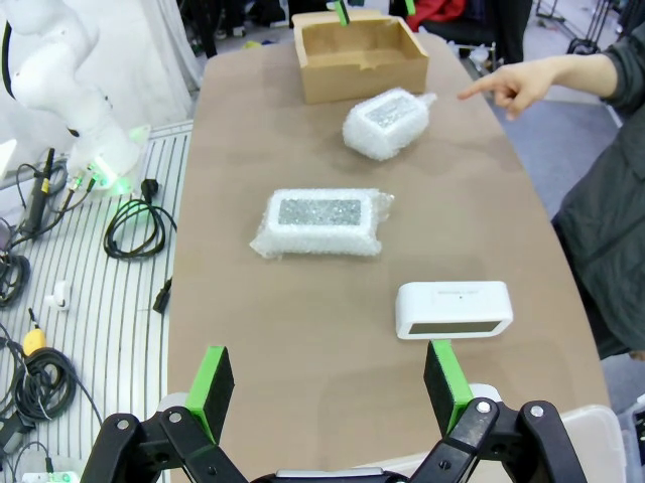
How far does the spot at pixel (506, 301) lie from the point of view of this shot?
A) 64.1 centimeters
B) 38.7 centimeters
B) 38.7 centimeters
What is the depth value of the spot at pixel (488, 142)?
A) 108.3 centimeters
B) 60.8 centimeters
B) 60.8 centimeters
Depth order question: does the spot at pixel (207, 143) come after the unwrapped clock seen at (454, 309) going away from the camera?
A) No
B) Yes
B) Yes
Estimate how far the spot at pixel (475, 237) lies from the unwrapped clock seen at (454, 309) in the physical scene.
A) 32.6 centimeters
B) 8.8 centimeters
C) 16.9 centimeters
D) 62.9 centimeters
C) 16.9 centimeters
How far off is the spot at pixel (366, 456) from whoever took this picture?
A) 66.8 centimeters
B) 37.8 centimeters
B) 37.8 centimeters
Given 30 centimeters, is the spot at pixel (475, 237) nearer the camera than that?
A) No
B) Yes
A) No
